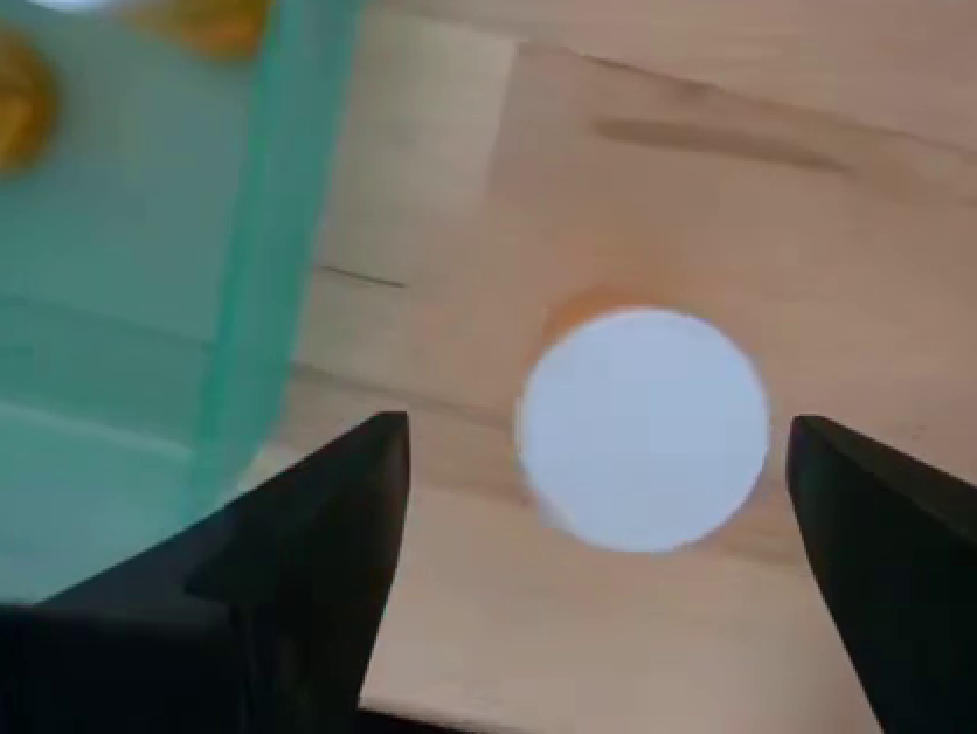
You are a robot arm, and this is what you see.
Am I, at my fingertips, closer than 60 mm to the white cap seen at (x=643, y=410)?
yes

What's the distance from the claw tips to the teal tray seen at (x=36, y=414)? Reply in plain English.
I'd put it at 174 mm.

